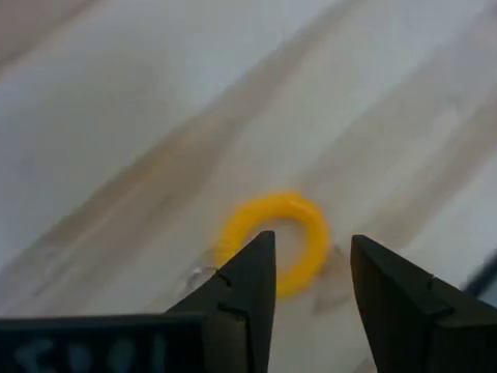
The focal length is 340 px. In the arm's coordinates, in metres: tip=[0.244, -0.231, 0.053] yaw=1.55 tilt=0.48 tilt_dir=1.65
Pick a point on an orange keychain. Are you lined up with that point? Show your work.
Orange keychain: pixel (286, 205)
Spot straight below the gripper: (264, 206)
Offset right in the picture: about 0.010 m
Offset up in the picture: about -0.001 m
Picture right, in the arm's axes = (cos(yaw), sin(yaw)) = (cos(1.55), sin(1.55)) = (0.021, 1.000)
Picture up, in the arm's axes = (-sin(yaw), cos(yaw)) = (-1.000, 0.021)
Move = offset right * picture right + offset up * picture up = 0.010 * (0.021, 1.000) + (-0.001) * (-1.000, 0.021) = (0.001, 0.010) m
Target = tip + move = (0.244, -0.231) + (0.001, 0.010) = (0.245, -0.221) m
Distance to move = sqrt(0.001^2 + 0.010^2) = 0.010 m
Lined up (within 0.02 m)? 0.010 < 0.02, so yes
